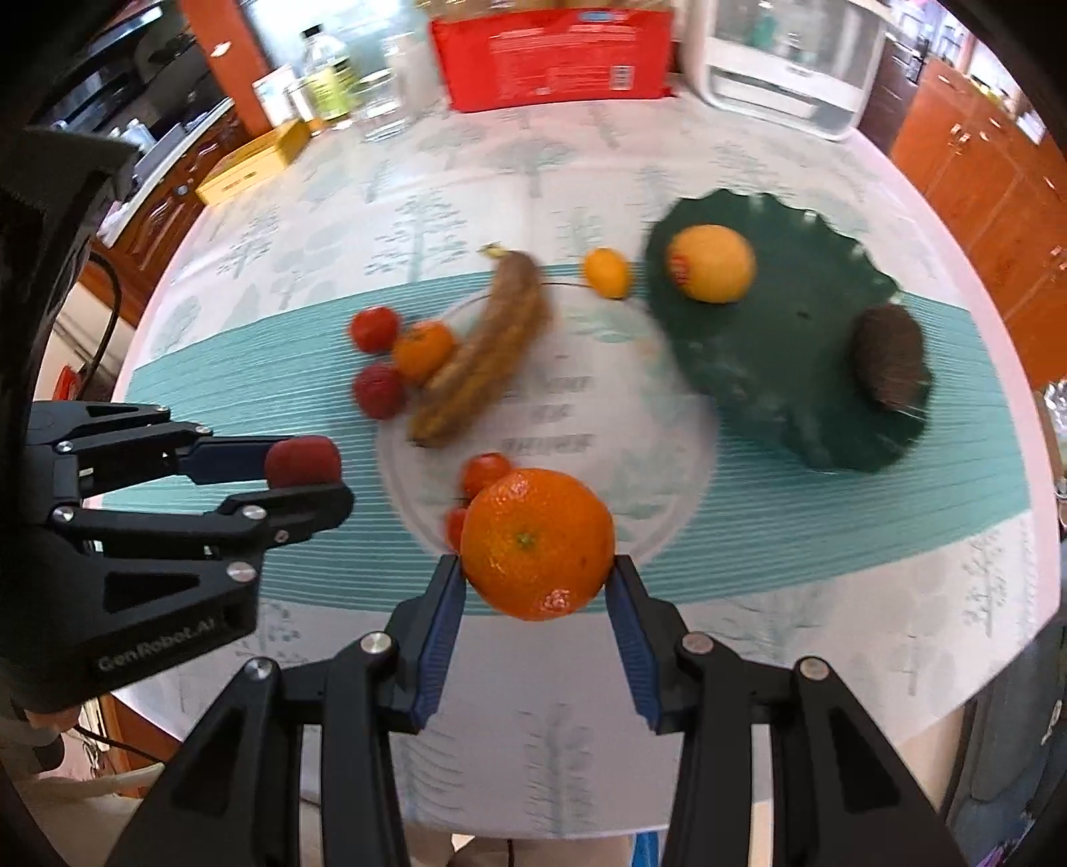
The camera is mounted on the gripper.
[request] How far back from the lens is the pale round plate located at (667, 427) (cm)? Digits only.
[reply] 22.7
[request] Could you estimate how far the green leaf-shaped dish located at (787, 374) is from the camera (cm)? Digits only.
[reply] 22.2
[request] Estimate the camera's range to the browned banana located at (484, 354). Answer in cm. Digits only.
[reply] 21.5
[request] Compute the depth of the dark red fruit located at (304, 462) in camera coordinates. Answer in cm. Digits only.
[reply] 13.2
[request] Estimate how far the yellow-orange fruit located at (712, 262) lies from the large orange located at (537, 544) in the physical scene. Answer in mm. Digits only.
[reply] 200
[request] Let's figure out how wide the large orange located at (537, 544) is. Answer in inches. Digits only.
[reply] 1.7
